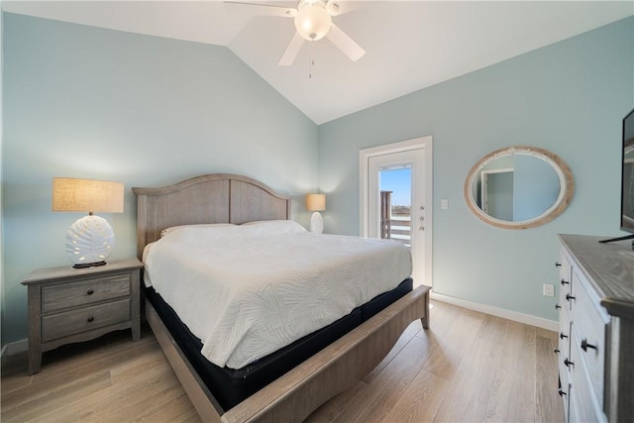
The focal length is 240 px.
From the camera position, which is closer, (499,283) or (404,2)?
(404,2)

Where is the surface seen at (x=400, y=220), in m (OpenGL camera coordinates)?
(1.15, -0.12, -3.27)

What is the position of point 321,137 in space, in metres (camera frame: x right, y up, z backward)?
(0.08, 1.31, -4.19)

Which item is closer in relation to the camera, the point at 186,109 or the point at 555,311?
the point at 555,311

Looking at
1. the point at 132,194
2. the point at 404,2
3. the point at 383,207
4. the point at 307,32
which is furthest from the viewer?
the point at 383,207

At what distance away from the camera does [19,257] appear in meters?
1.89

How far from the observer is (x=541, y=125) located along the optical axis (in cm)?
219

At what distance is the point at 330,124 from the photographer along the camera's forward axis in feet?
13.2

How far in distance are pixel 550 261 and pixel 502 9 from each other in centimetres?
220

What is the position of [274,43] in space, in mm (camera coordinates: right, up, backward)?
(-482, 1929, -2715)

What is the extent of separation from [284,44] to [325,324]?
9.59ft

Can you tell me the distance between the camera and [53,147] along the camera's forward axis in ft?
6.57

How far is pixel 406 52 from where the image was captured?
247 centimetres

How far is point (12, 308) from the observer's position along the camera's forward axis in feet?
6.18

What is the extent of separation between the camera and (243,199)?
3123mm

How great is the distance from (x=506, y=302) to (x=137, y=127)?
4121mm

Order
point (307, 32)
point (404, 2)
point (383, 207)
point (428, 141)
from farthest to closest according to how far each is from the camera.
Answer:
point (383, 207), point (428, 141), point (404, 2), point (307, 32)

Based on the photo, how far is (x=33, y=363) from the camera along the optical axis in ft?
5.24

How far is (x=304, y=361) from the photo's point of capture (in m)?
1.17

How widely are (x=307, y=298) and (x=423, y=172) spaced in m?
2.45

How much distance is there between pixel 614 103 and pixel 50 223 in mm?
4719

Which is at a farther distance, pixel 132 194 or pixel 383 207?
pixel 383 207

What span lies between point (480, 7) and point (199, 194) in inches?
125
